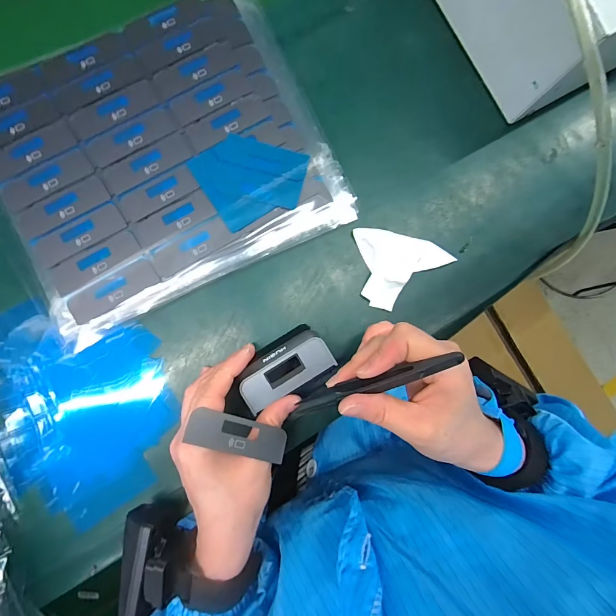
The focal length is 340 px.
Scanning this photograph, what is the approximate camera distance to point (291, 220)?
29.1 cm

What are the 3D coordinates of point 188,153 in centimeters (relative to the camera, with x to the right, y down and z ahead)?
(-10.0, -12.9, 28.6)

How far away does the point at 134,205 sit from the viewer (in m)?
0.281

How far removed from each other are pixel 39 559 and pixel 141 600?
10.4cm

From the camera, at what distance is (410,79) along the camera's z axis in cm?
33.0

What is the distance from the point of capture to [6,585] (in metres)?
0.250

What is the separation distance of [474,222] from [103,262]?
0.326 m

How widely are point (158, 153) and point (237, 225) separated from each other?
89 millimetres

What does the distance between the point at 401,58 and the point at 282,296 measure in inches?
10.14

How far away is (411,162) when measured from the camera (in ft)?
1.053

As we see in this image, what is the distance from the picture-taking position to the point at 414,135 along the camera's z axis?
1.061 feet

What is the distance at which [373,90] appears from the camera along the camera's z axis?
32.5 centimetres

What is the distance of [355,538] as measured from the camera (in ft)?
0.693

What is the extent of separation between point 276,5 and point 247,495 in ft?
1.352

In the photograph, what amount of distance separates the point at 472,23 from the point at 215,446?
425 mm

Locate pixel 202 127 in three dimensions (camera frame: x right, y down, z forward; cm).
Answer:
(-8.9, -15.3, 29.0)

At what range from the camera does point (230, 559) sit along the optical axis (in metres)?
0.231

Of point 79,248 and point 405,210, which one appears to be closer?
point 79,248

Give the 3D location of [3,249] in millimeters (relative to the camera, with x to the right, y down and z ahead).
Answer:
(-242, -47, 274)

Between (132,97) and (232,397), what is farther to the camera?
(132,97)

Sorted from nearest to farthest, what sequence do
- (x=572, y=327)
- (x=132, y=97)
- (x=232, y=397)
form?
(x=232, y=397)
(x=132, y=97)
(x=572, y=327)

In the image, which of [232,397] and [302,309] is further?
[302,309]

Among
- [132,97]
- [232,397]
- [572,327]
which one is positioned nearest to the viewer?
[232,397]
